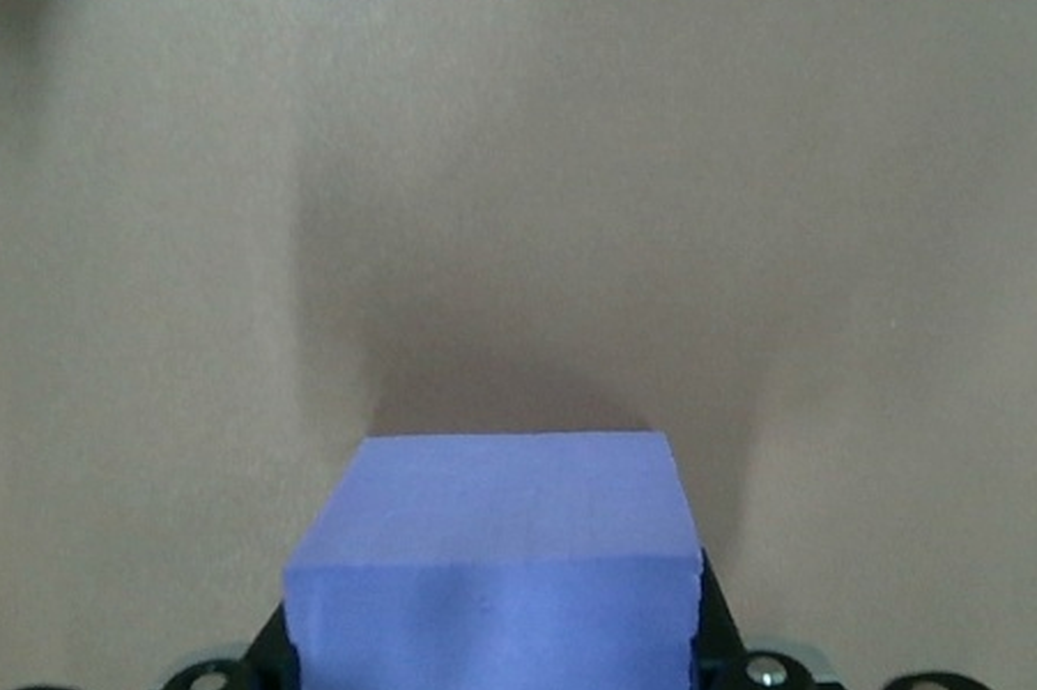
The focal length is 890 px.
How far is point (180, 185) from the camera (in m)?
0.170
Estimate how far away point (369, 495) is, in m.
0.147
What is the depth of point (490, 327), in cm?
17.6
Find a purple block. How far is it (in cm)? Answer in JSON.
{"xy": [495, 592], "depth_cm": 12.2}
